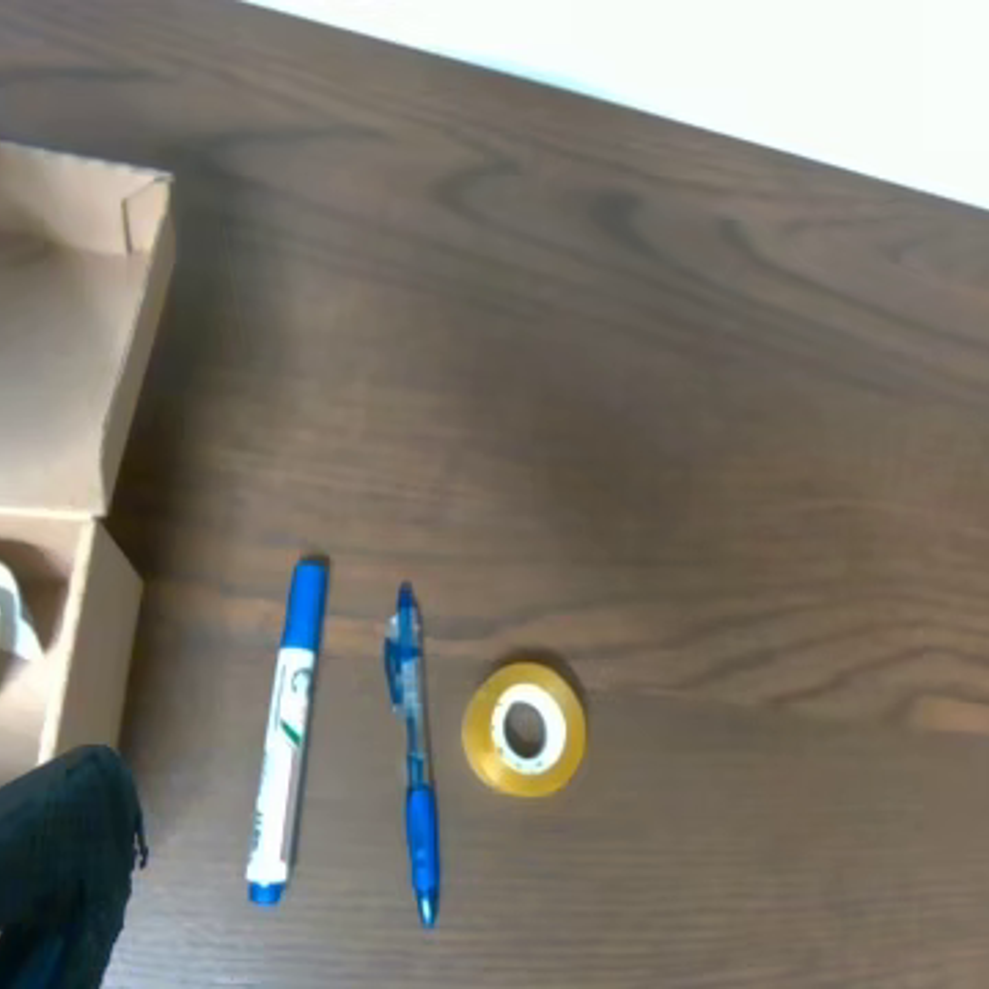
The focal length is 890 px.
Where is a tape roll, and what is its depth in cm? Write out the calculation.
Location: (526, 685)
Edges: (523, 663), (523, 795)
Size in the image = 795 - 663 = 132 px
Physical size ≈ 5.7 cm
Depth = focal length · physical size / size in the image = 890 · 5.7 / 132 = 38.4 cm
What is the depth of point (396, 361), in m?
0.45
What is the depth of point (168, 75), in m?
0.47
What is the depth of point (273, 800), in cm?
36.3
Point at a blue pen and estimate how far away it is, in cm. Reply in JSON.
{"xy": [402, 649], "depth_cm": 40.4}
